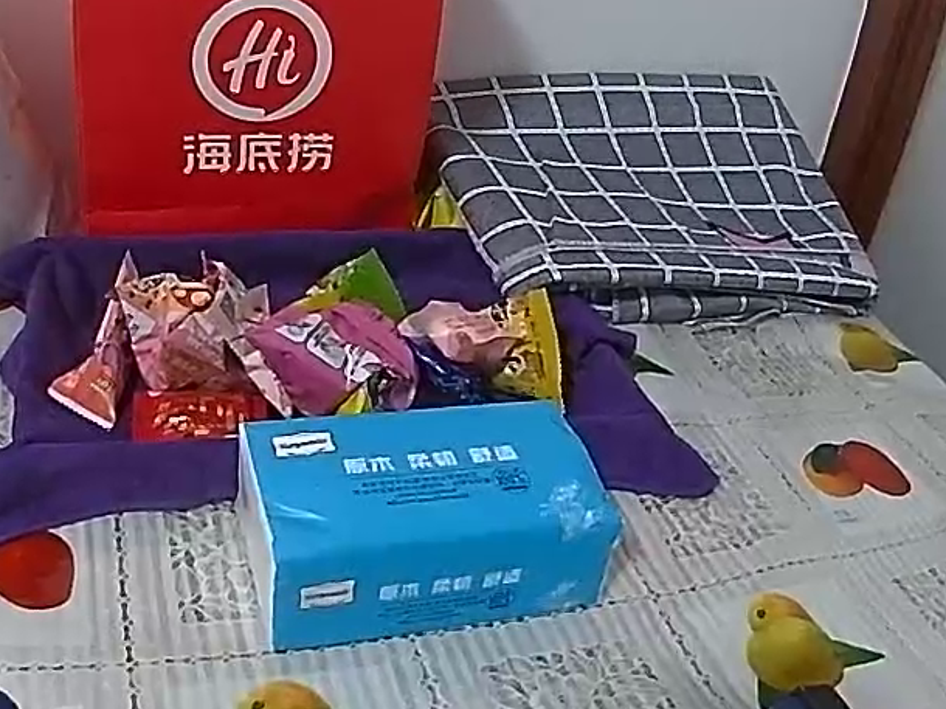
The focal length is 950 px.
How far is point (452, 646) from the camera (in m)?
0.41
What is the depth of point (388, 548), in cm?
38.0
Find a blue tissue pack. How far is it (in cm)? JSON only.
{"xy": [430, 515], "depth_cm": 39.1}
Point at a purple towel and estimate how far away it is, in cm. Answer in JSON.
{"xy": [61, 473], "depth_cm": 42.8}
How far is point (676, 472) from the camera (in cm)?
50.5
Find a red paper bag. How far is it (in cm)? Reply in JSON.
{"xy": [258, 5], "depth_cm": 51.9}
